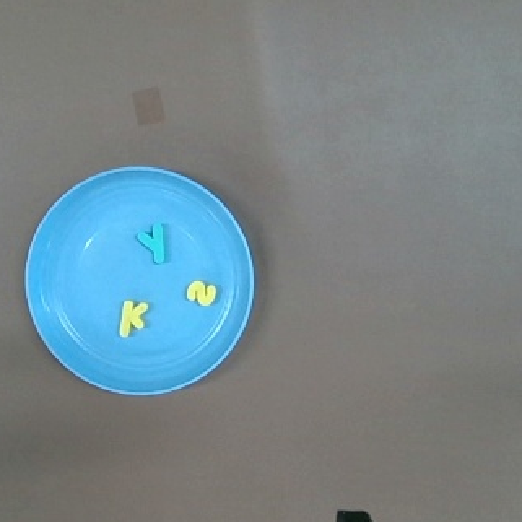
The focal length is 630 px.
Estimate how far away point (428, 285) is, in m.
0.559
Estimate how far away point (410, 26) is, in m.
0.533
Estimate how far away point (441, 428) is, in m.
0.574
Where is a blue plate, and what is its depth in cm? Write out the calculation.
Position in the image: (130, 238)
Endpoints: (26, 281), (252, 281)
Size in pixels = 252 - 26 = 226 px
Real size ≈ 19.6 cm
Distance from the camera = focal length · real size / size in pixels = 630 · 19.6 / 226 = 54.6 cm
